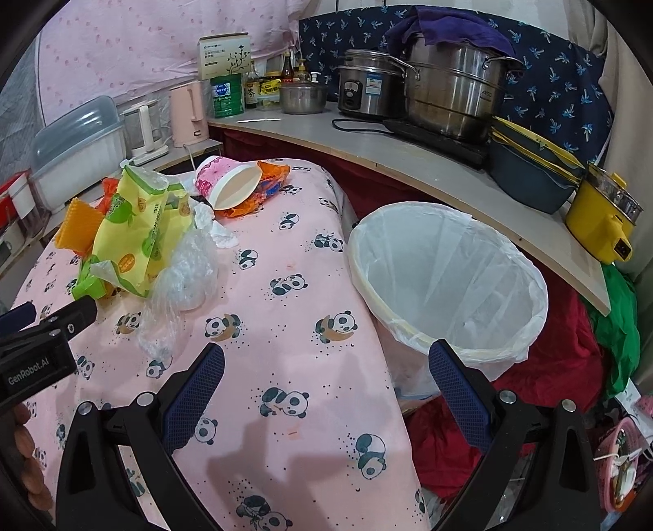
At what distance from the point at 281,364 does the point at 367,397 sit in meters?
0.071

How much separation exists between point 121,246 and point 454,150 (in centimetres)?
63.2

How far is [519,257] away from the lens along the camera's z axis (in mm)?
272

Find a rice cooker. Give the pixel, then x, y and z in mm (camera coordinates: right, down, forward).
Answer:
(367, 90), at (125, -584, 641)

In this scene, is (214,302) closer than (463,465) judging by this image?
Yes

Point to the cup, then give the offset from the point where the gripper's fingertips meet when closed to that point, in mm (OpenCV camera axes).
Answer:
[231, 184], offset (-128, -154, 169)

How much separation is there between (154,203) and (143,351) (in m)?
0.163

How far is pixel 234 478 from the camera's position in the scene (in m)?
0.120

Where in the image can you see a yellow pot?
[604, 221]

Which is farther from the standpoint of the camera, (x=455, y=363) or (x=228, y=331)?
(x=228, y=331)

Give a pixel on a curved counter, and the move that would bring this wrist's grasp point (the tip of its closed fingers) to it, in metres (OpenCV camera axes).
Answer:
(408, 163), offset (0.154, -0.249, 0.308)

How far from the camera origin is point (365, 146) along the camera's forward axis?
496 millimetres

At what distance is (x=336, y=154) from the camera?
1.559 feet

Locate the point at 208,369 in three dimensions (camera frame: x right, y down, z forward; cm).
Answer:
(-4.9, 3.9, 9.0)

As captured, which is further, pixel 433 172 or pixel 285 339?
pixel 433 172

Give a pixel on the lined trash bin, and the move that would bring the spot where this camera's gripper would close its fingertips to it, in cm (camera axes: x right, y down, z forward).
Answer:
(445,282), offset (20.1, -2.3, 27.7)

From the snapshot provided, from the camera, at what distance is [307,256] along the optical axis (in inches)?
10.83

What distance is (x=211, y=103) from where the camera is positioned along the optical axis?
30.34 inches

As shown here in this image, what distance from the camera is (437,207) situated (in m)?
0.346

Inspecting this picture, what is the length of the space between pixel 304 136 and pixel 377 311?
19.54 inches

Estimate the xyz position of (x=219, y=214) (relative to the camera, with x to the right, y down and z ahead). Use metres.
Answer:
(-0.154, -0.085, 0.327)

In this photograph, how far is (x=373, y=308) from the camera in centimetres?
21.9
